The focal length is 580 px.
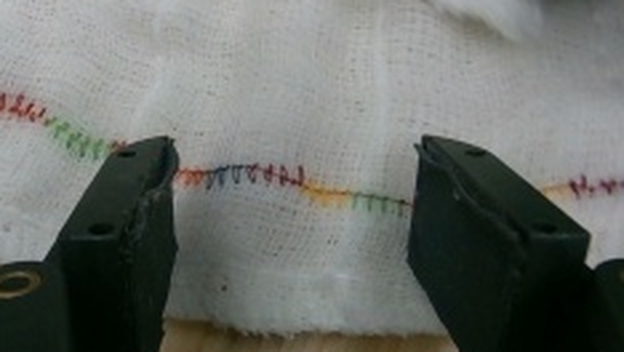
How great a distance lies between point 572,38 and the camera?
0.125 meters

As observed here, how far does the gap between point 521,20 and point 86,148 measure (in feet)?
0.295

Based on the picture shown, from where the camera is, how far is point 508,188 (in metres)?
0.081

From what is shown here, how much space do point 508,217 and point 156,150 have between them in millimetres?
52

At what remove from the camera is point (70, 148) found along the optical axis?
0.335ft

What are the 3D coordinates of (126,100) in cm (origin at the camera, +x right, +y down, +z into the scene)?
(-3.5, -1.4, 10.7)

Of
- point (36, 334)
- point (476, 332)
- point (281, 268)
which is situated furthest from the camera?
point (281, 268)

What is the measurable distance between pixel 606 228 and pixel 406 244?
34 mm

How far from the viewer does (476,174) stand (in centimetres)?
8.3

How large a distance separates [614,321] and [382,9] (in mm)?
74

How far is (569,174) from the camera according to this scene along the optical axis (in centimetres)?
10.7

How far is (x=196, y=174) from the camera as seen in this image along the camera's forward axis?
0.332 feet

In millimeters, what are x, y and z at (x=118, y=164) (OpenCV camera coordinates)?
(-30, -2, 87)

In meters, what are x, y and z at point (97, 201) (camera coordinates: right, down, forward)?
(-0.029, 0.003, 0.076)

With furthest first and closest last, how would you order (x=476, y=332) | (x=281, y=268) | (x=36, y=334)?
(x=281, y=268) > (x=476, y=332) > (x=36, y=334)

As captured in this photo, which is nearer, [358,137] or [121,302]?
[121,302]

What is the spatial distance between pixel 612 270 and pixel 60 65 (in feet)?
0.313

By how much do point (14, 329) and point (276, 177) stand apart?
0.171 ft

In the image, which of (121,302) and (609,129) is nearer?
(121,302)

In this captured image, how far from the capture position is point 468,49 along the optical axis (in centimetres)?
11.4

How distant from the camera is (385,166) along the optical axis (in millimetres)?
106

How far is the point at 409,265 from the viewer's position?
0.099 meters

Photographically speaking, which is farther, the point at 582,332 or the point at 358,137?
the point at 358,137
